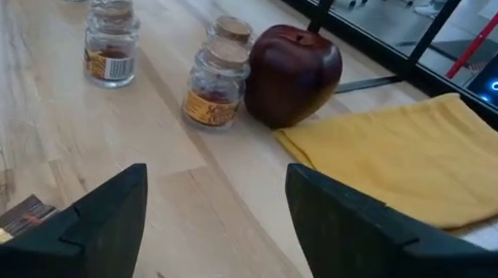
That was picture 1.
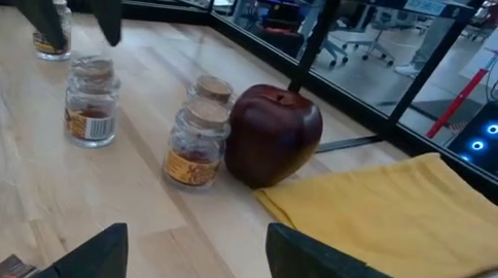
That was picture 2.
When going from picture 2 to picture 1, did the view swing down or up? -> down
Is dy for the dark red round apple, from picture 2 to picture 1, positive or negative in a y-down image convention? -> negative
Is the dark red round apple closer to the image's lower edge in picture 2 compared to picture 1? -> yes
